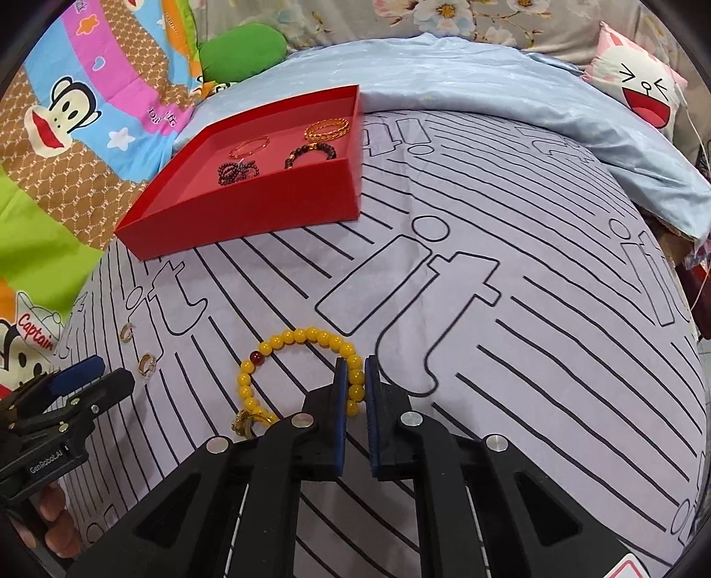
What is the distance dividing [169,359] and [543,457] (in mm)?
228

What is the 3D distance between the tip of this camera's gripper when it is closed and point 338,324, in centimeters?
3.3

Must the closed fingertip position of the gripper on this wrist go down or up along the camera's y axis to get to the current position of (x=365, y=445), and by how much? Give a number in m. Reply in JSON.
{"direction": "down", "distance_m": 0.030}

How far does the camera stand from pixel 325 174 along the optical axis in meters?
0.158

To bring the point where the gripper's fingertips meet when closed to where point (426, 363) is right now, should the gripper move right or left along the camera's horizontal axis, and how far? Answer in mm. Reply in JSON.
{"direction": "right", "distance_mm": 33}

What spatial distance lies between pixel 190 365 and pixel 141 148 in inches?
20.35

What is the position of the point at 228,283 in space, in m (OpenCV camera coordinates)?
(-0.092, -0.011, 0.182)

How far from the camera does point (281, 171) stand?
155 millimetres

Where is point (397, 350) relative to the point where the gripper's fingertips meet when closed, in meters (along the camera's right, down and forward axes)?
(0.019, -0.011, 0.006)

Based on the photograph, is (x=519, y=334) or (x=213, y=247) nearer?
(x=519, y=334)

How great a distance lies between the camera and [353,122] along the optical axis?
19.3cm

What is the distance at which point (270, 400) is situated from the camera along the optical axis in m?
0.133

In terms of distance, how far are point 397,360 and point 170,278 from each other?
20.1 centimetres

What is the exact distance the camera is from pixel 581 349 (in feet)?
0.368

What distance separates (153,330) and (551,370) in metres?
0.268

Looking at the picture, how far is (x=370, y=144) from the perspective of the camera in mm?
261

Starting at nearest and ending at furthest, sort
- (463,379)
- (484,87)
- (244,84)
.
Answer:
1. (463,379)
2. (484,87)
3. (244,84)

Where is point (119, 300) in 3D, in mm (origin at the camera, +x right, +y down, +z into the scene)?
(-242, 1, 204)

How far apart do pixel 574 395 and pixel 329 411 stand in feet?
0.397

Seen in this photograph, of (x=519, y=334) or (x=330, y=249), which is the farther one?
(x=330, y=249)

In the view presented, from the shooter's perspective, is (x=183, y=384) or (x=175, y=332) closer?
(x=183, y=384)

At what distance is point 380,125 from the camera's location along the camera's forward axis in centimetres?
28.9

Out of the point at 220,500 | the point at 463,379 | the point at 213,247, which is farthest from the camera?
the point at 213,247

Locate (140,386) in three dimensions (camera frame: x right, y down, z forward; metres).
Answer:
(-0.158, 0.063, 0.148)

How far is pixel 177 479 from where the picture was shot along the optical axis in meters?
0.049

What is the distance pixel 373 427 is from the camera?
0.259ft

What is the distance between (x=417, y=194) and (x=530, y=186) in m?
0.104
